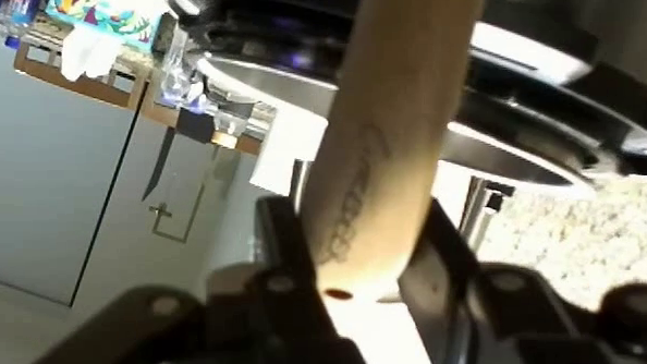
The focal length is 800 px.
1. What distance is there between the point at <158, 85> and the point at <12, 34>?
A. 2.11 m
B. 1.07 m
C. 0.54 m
B. 1.07 m
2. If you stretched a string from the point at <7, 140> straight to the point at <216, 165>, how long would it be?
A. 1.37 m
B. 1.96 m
A. 1.37 m
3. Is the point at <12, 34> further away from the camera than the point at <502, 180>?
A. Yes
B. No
A. Yes
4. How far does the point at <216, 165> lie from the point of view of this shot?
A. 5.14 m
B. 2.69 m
A. 5.14 m
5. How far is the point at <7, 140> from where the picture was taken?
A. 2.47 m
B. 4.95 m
B. 4.95 m
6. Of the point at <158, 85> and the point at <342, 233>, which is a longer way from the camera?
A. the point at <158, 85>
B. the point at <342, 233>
A. the point at <158, 85>
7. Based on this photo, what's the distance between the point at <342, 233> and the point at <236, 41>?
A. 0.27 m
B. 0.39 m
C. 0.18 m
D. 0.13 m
C. 0.18 m
